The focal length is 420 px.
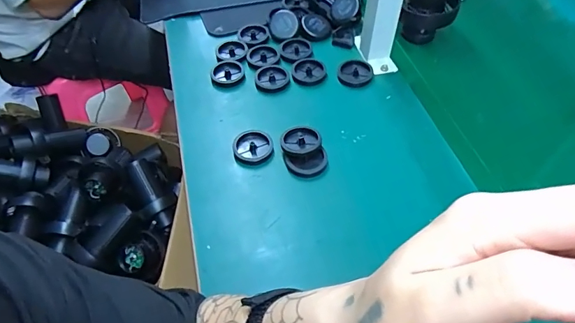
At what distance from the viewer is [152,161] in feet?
3.233

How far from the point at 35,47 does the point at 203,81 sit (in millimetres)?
589

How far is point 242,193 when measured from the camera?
520 mm

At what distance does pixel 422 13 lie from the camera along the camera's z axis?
0.653 meters

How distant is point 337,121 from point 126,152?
1.901 ft

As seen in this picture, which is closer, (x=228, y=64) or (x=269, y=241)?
(x=269, y=241)

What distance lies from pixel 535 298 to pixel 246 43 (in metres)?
0.631

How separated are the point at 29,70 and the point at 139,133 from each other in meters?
0.321

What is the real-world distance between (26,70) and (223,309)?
39.40 inches

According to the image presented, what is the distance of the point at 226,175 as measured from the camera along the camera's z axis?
539 millimetres

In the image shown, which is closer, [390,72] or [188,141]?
[188,141]

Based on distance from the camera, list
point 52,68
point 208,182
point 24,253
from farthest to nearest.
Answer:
point 52,68 > point 208,182 > point 24,253

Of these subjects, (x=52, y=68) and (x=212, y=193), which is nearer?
(x=212, y=193)

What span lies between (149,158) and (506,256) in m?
0.958

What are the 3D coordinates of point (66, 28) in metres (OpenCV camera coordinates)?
(-0.539, -0.323, 0.971)

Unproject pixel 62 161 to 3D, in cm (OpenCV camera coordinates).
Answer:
(-53.4, 0.0, 95.2)

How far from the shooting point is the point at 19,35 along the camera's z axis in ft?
3.066

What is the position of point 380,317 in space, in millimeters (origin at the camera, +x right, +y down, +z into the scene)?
(34, 58, 160)

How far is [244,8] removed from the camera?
2.527 ft

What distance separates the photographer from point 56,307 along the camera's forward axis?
24.8cm

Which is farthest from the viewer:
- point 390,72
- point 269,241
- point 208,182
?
point 390,72

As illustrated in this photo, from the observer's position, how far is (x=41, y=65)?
1.013m

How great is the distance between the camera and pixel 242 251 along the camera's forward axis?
1.566ft
